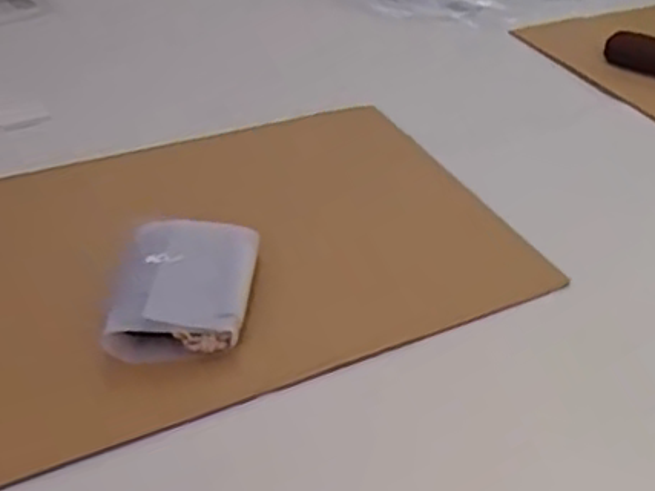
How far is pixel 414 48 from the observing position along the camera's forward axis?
3.812ft

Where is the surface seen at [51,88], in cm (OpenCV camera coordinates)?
(-34.0, -19.9, 118.2)

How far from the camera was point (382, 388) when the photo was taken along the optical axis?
62.5 centimetres

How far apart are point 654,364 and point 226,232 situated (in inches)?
13.99

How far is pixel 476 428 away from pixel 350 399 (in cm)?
9.2

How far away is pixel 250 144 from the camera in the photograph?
34.59 inches

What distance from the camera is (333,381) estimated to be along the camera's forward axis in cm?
63.0

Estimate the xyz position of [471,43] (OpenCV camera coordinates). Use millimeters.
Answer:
(197, -274, 1159)

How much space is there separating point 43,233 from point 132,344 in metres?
0.245

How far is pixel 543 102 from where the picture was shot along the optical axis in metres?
1.018

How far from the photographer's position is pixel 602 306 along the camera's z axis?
672 mm

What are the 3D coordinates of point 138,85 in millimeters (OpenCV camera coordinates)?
(-251, -219, 1258)

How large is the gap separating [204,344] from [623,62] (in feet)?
2.301

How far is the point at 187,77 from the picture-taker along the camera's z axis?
1267 millimetres

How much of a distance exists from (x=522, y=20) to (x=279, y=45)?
346 mm

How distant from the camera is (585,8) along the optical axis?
1229mm

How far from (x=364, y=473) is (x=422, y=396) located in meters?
0.075

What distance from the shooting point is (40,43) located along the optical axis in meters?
1.128
